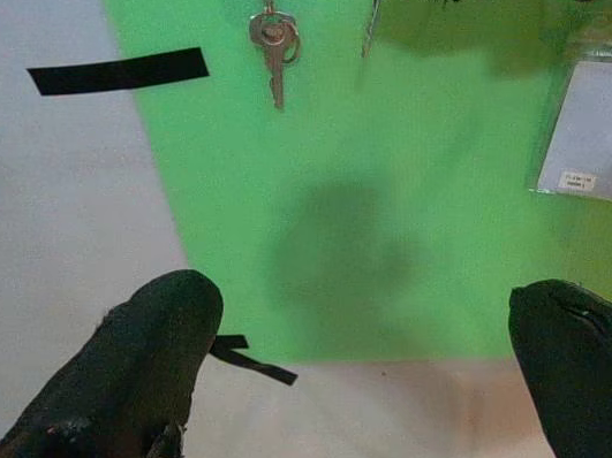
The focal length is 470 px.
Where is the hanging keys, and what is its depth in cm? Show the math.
Location: (274, 42)
Edge pixels: (260, 50), (298, 37)
Size in pixels = √((298 - 260)² + (50 - 37)²) = 40 px
Real size ≈ 2.2 cm
Distance from the camera = focal length × real size / size in pixels = 470 × 2.2 / 40 = 25.9 cm
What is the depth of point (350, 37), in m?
0.26
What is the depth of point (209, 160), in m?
0.30
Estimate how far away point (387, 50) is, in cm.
25.8
